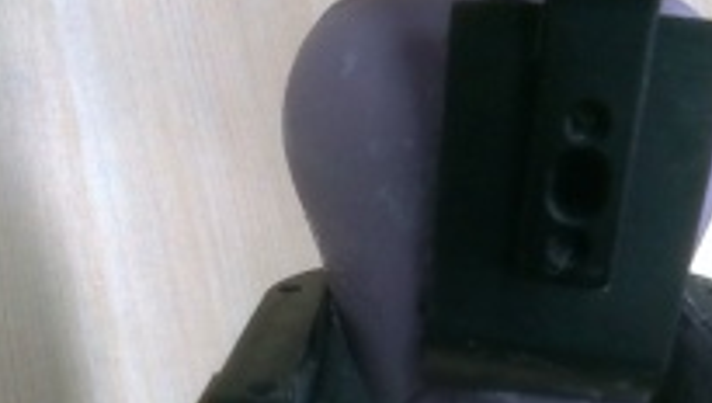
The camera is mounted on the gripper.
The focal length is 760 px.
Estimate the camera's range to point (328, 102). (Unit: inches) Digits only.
3.1
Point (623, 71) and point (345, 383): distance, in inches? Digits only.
1.7
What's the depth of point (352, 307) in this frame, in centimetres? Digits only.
8.3
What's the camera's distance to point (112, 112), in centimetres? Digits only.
19.9
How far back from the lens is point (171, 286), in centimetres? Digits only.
19.4
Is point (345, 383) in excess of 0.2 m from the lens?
Nope
